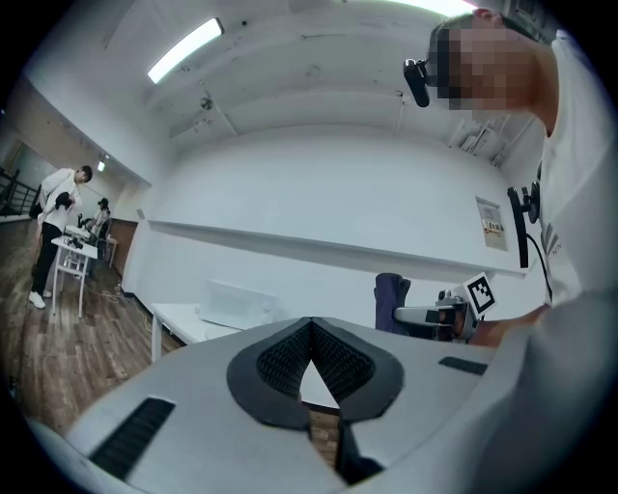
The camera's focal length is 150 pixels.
Operator: How much distance lies between the spot at 220,176 and the spot at 360,121, point to point? I need it in meters. Digits only.
Robot: 1.97
Operator: From the camera, how far is the spot at 425,335? I need it in meters. Digits only.
Robot: 0.19
Operator: How far does the spot at 409,135 sit from the spot at 372,175? I need it in meters. Digits only.
Robot: 0.98
Operator: If you measured from the camera, would the spot at 372,175 or the spot at 279,149 be closer?
Robot: spot at 372,175
Operator: Could you tell me how far apart the spot at 279,149 and the spot at 182,262 really are? I need it in meters. Digits only.
Robot: 1.97
